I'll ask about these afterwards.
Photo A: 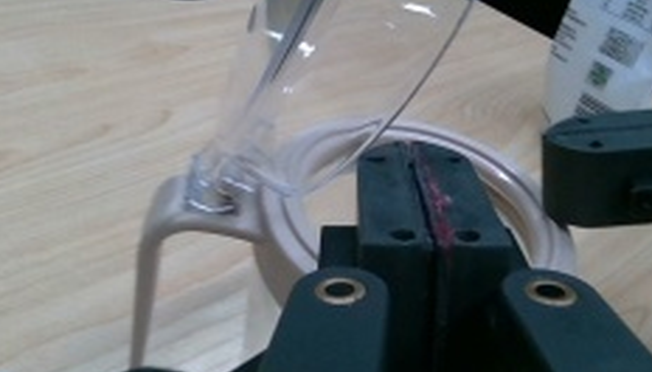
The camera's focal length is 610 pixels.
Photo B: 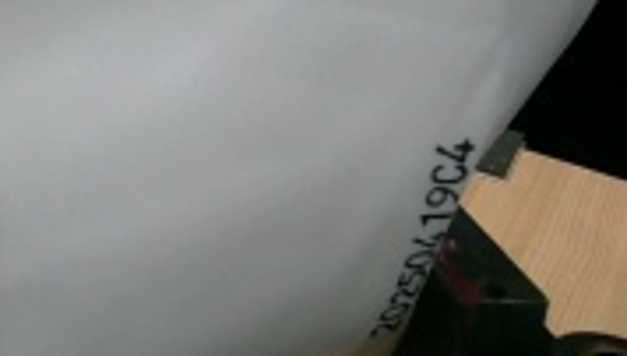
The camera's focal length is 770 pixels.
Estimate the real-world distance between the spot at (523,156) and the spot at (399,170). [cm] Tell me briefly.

My estimate is 32.8 centimeters.

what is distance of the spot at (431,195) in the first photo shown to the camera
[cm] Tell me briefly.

I'd estimate 9.2 centimeters.

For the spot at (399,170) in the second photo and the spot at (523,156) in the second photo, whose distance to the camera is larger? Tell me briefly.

It's the spot at (523,156) in the second photo.

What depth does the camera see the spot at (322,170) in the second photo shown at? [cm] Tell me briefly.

Approximately 6.3 centimeters.

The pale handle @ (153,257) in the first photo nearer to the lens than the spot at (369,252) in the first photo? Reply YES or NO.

NO

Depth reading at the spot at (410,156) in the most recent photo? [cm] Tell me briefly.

6.6 centimeters from the camera.

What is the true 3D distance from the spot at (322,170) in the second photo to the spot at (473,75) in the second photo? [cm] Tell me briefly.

They're about 1.5 centimeters apart.

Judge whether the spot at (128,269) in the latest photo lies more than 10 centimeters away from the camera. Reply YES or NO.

NO

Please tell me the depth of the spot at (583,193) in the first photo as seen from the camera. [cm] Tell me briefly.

Approximately 14.1 centimeters.

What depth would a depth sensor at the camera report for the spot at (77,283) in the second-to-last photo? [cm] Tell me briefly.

It's roughly 23.2 centimeters from the lens.

